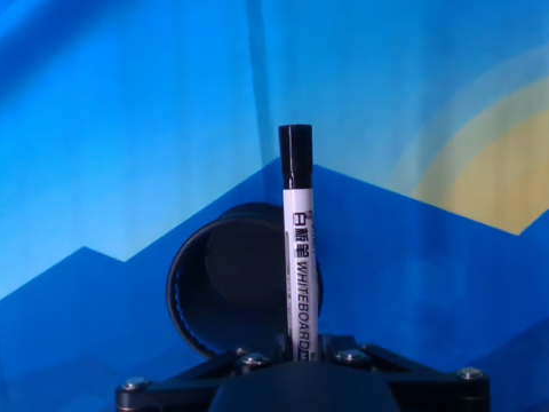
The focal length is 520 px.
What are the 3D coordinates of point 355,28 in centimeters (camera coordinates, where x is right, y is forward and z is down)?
(5.9, 37.2, -12.9)

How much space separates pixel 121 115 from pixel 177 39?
6.8 cm

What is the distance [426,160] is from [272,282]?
14.7 cm

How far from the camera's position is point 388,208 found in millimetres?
386

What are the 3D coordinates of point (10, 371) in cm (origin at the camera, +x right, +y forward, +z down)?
(-19.8, 40.8, 12.5)

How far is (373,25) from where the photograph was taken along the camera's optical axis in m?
0.371

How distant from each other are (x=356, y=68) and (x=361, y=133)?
0.048m

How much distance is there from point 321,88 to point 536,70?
16.0cm

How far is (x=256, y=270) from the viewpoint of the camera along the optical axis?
0.389 metres

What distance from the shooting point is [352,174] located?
15.12 inches

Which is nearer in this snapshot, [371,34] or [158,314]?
[371,34]

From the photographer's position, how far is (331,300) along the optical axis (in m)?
0.395

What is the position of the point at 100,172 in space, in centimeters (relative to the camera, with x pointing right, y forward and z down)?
(-12.7, 39.1, -2.5)

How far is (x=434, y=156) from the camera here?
1.248 feet

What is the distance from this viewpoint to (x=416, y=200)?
38.4 centimetres

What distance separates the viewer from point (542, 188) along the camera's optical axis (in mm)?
380

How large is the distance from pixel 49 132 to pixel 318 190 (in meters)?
0.200

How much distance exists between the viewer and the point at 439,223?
38.6 cm

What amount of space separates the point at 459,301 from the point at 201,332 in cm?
20.1

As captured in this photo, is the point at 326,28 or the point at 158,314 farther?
the point at 158,314
